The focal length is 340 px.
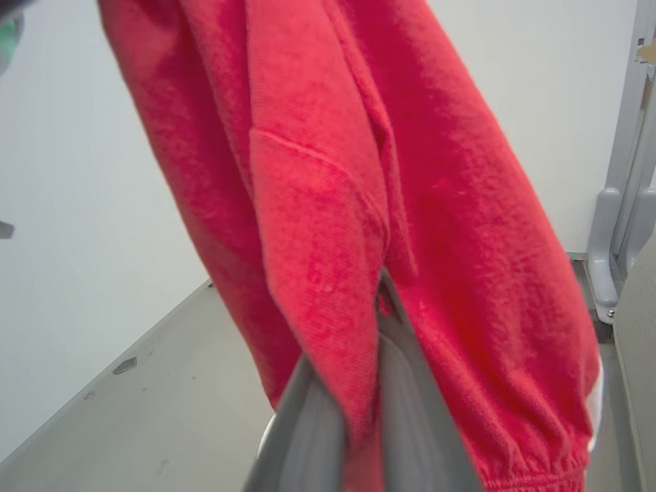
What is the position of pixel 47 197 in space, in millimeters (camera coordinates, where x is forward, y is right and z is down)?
(628, -511, -88)

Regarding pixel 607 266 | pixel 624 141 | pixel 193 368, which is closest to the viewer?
pixel 624 141

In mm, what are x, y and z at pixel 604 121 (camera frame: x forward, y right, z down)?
(571, 509, -229)

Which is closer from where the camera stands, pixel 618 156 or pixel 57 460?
pixel 618 156

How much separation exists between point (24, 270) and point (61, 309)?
10.1 cm

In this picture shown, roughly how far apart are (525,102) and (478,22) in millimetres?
171

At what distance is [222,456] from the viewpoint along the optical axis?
60.3cm

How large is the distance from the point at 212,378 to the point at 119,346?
0.219m

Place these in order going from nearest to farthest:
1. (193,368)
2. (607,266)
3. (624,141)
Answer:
(624,141), (607,266), (193,368)

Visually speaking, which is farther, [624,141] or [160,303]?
[160,303]

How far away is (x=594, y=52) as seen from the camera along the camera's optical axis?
20.82 inches

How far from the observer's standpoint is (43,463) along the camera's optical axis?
673 mm

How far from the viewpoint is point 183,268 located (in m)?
0.891

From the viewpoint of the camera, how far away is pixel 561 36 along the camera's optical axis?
0.538m

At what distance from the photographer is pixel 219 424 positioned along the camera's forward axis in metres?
0.659

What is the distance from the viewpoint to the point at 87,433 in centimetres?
71.5

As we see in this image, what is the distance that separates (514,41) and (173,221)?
83.0cm

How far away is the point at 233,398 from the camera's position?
0.704 meters

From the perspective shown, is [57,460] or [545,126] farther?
[57,460]

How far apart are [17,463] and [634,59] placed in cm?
138.9

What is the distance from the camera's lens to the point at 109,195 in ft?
2.362

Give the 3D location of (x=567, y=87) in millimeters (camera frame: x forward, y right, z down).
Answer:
(571, 436, -289)

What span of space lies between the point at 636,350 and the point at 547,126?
43.1cm
